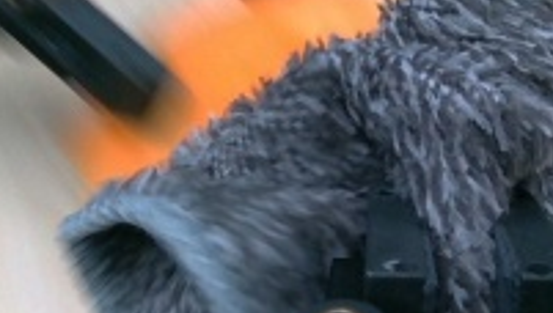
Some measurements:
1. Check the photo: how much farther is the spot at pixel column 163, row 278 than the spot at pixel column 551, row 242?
About 3.0 cm
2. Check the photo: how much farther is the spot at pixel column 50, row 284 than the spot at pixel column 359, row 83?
About 11.7 cm
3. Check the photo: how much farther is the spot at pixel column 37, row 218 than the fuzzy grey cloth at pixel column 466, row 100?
About 15.0 cm
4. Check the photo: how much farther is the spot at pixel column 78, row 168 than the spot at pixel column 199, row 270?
About 16.0 cm
